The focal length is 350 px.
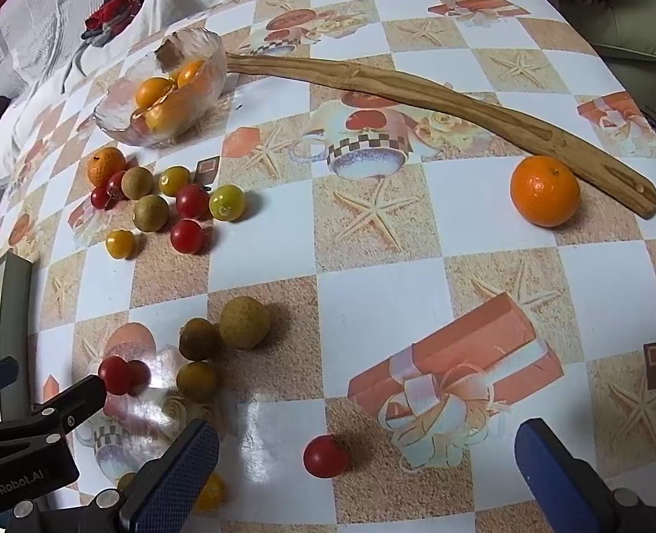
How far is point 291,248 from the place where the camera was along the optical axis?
19.6 centimetres

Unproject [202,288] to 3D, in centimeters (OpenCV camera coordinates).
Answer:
(-7.5, 1.1, 20.0)

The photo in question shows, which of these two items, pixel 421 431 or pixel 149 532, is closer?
pixel 149 532

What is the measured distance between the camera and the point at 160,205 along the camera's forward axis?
0.214 meters

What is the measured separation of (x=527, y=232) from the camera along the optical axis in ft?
0.553

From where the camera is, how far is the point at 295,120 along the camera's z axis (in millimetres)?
237

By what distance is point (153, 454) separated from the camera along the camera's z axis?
16.9cm

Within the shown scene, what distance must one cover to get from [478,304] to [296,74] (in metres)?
0.220

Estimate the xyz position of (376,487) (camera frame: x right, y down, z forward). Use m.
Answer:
(0.021, 0.101, 0.138)

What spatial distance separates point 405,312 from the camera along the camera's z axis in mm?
168

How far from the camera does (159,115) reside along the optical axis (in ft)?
0.734

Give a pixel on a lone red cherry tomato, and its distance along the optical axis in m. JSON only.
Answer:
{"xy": [325, 457], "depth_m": 0.133}

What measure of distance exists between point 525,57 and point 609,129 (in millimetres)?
94

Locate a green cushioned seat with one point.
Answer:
(633, 22)

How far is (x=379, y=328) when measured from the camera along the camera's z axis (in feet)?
0.549

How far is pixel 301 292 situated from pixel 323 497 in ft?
0.342

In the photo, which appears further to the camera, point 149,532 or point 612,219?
point 612,219

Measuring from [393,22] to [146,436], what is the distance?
38.0 cm

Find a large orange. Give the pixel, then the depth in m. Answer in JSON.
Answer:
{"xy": [545, 190], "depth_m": 0.147}

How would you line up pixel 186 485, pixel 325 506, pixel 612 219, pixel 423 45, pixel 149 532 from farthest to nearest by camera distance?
pixel 423 45 → pixel 612 219 → pixel 325 506 → pixel 186 485 → pixel 149 532
